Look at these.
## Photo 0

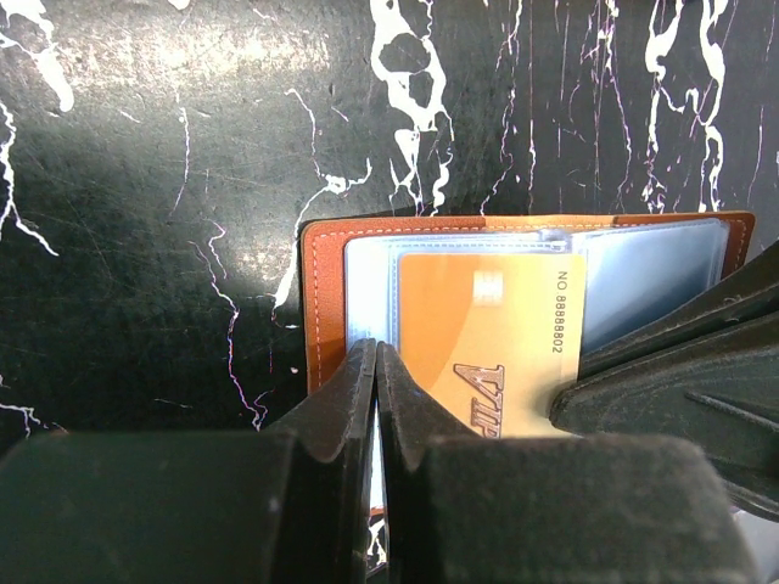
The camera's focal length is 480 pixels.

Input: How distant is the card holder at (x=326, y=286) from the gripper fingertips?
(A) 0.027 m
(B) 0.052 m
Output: A
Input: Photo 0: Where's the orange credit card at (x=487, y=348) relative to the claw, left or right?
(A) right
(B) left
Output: A
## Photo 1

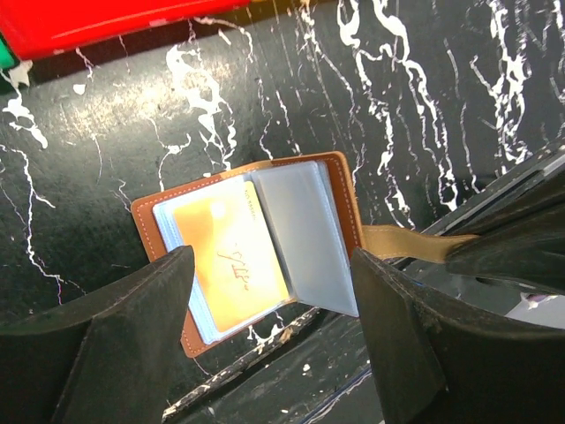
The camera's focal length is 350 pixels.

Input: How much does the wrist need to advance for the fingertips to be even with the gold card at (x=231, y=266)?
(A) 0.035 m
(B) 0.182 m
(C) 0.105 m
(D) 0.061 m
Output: A
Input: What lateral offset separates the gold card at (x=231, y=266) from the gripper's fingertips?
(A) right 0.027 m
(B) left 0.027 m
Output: B
